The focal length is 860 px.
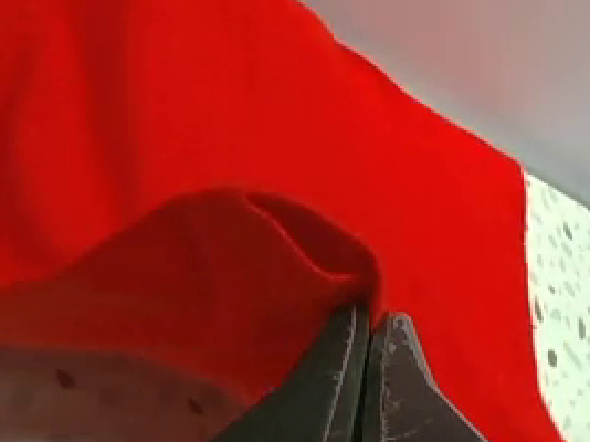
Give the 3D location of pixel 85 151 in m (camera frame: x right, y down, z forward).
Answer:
(-0.105, -0.036, 0.456)

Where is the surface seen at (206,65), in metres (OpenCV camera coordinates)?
(-0.054, -0.097, 0.543)

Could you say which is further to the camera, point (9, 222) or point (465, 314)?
point (465, 314)

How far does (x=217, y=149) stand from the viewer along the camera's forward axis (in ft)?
1.698

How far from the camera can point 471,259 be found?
706mm

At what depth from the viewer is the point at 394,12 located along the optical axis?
0.705 meters

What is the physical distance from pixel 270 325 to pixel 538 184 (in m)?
0.761

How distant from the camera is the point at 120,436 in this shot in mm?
424

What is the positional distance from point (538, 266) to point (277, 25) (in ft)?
1.151

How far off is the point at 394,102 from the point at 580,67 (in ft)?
0.636

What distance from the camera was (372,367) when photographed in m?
0.113

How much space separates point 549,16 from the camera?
71.7 centimetres

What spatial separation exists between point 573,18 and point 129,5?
0.399 meters

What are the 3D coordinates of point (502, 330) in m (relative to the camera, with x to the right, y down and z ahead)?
(0.168, 0.089, 0.685)

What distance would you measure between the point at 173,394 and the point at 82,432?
0.053 m

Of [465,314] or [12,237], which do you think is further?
[465,314]

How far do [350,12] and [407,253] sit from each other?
0.687 ft

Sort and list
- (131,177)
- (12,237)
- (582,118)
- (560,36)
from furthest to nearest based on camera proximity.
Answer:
1. (582,118)
2. (560,36)
3. (131,177)
4. (12,237)

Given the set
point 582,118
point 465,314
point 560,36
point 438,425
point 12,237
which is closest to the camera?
point 438,425

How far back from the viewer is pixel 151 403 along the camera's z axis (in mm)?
443

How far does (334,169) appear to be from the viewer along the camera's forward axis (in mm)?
603

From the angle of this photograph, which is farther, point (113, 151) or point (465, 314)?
point (465, 314)

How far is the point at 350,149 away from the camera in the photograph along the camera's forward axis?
62.5 cm
